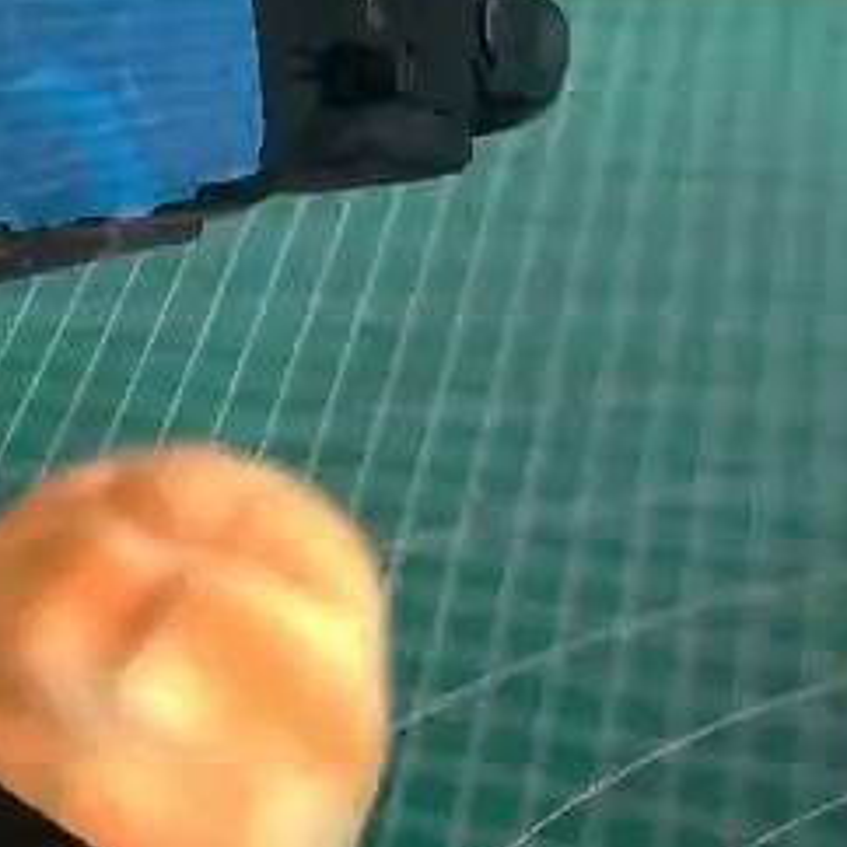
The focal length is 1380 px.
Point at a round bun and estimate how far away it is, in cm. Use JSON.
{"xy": [169, 621], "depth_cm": 17.5}
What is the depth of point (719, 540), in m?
0.227
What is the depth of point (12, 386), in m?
0.270
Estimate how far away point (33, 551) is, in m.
0.187
